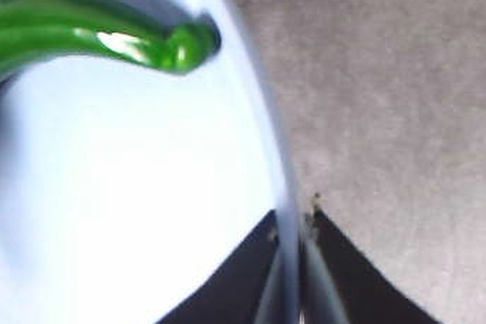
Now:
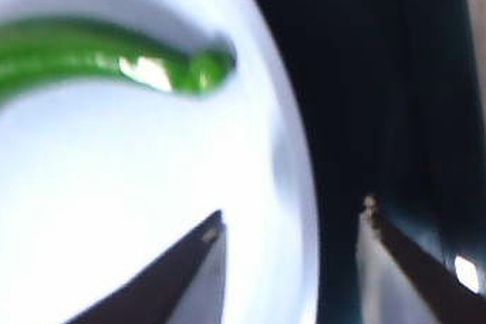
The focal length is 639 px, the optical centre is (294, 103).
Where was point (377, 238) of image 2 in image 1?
on the gripper
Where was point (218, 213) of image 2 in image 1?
on the gripper
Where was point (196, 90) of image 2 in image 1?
moved
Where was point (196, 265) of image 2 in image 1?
on the gripper
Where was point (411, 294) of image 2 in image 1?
on the gripper
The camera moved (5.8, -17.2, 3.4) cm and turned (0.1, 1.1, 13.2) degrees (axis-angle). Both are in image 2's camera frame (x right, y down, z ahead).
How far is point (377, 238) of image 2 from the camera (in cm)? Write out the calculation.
In image 1: it moves with the camera, so can't triangulate
Estimated depth: about 11.5 cm
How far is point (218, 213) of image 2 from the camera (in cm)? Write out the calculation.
In image 1: it moves with the camera, so can't triangulate
Estimated depth: about 12.7 cm
